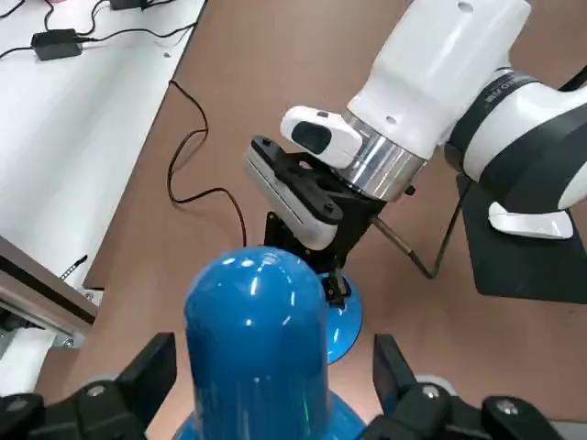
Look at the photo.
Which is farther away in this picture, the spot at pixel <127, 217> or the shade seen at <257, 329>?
the spot at pixel <127, 217>
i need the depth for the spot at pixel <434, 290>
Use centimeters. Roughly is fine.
around 46 centimeters
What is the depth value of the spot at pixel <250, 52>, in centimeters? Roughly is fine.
around 76 centimeters
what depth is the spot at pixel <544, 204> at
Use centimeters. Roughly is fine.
around 28 centimeters
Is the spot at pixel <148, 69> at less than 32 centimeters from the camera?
no
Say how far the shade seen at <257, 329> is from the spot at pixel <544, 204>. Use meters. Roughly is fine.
around 0.27 meters
